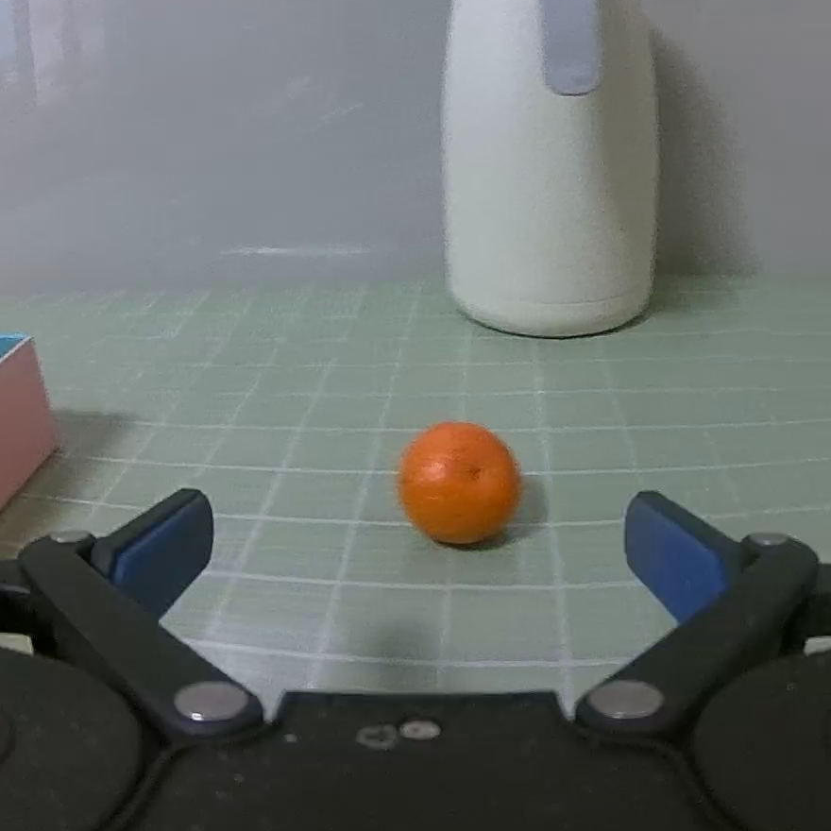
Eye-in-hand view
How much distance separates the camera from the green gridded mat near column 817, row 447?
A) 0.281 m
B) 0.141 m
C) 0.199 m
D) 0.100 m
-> A
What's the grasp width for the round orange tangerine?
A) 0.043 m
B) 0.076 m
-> A
